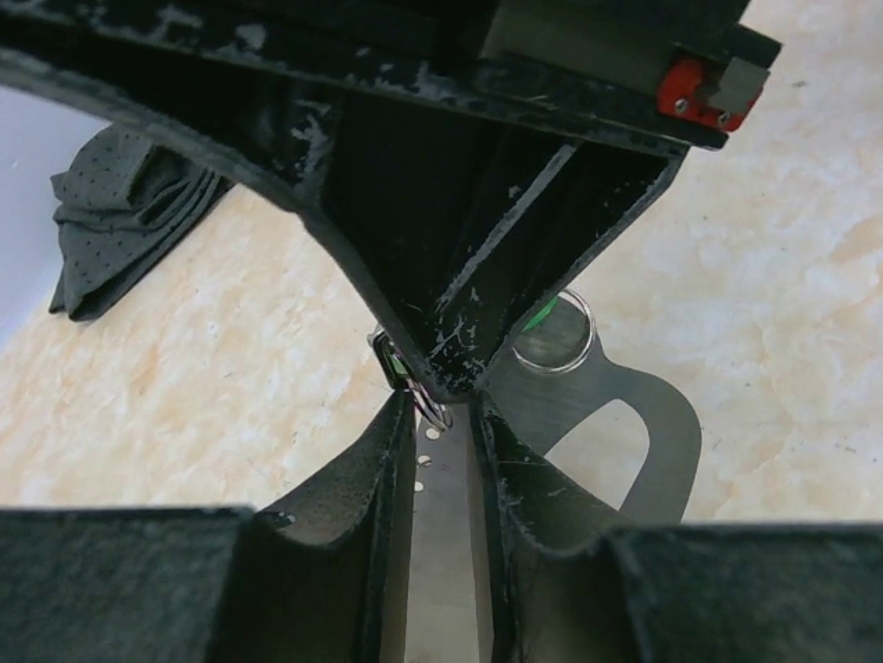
Question: To carry something from the big cut-out at <607, 451> over to the flat grey key at <443, 524>, which direction in the camera image does the arm travel, right or left?
(A) right
(B) left
Answer: B

Question: If I put my fingers on the right side of the big cut-out at <607, 451>, from the camera's view, are they between the big cut-out at <607, 451> and the flat grey key at <443, 524>?
(A) yes
(B) no
Answer: B

